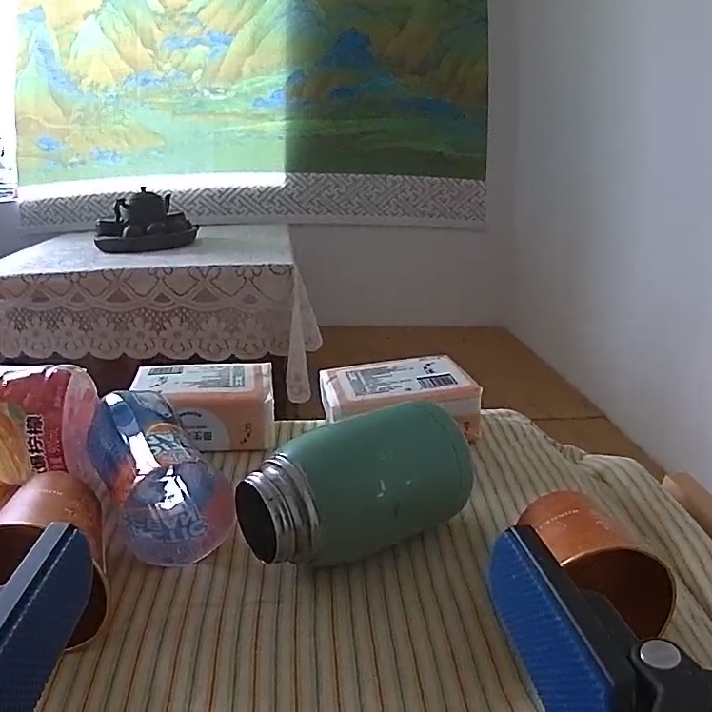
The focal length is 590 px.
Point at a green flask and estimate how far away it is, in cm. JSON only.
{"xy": [363, 495], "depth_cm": 29.1}
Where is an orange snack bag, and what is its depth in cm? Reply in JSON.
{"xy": [14, 428], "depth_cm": 34.3}
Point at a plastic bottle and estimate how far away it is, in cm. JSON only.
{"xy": [156, 472], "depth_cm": 29.9}
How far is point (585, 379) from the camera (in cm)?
133.6
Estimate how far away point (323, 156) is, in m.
1.689
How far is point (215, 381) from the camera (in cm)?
45.9
